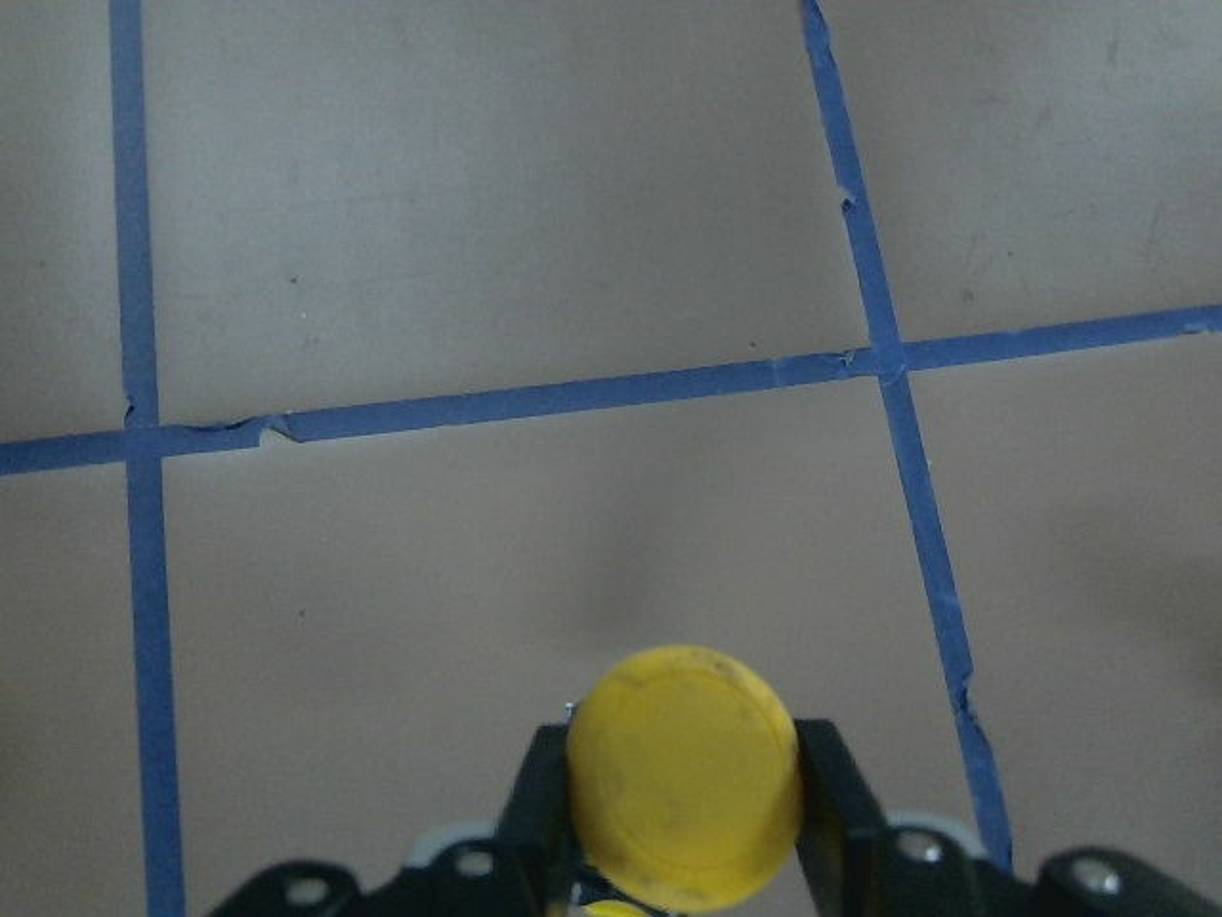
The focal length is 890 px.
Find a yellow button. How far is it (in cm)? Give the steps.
Pixel: (684, 782)
Endpoints: (569, 785), (798, 773)
Span in pixels = sqrt((798 - 569)^2 + (785 - 773)^2) = 229 px
Physical span: about 3.6 cm
Depth = focal length * physical span / span in pixels = 890 * 3.6 / 229 = 14.0 cm
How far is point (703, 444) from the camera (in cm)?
28.9
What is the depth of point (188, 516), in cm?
27.2
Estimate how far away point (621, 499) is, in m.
0.283
